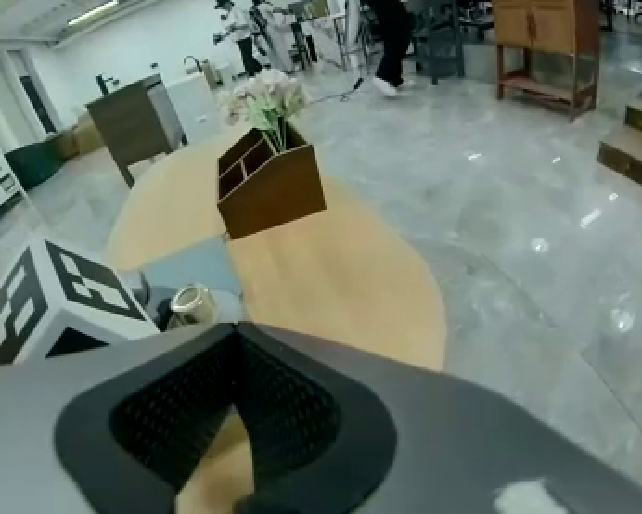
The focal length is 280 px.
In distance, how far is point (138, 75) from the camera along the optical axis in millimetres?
3415

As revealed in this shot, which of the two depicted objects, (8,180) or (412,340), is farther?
(8,180)

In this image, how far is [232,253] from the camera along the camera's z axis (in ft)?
1.33

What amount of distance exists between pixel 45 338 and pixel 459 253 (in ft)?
3.26

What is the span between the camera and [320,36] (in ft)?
10.48

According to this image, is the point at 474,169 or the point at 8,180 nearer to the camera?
the point at 474,169

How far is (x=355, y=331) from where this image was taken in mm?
293

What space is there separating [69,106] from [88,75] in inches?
28.76

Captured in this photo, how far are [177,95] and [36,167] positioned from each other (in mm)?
2575

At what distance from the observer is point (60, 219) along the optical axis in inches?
64.96

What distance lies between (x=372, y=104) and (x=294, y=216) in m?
2.00

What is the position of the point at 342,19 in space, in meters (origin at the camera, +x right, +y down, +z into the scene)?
(0.463, -2.916, 2.821)

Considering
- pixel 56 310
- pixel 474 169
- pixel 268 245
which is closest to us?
pixel 56 310

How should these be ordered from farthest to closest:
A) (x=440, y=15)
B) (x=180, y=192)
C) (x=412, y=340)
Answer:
(x=440, y=15), (x=180, y=192), (x=412, y=340)

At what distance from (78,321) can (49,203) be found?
131.64 inches

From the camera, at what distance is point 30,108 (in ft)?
8.59

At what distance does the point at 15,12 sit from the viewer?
1.39 metres

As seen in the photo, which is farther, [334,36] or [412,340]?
[334,36]

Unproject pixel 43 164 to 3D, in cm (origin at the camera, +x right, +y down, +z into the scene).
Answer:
(-403.7, -118.1, 265.4)

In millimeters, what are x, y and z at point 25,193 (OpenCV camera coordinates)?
(-3803, -610, 2290)

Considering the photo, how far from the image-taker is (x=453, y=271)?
86.9 centimetres

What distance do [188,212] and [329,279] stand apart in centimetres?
33.8

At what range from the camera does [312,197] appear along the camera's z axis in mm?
425
